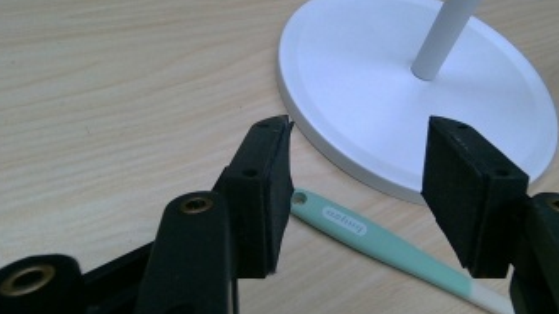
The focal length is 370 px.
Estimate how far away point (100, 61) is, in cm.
22.4
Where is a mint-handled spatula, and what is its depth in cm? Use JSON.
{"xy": [380, 243], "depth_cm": 18.5}
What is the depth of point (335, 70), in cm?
24.9
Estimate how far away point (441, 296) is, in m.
0.18
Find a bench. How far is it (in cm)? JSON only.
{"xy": [102, 71], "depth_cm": 22.0}
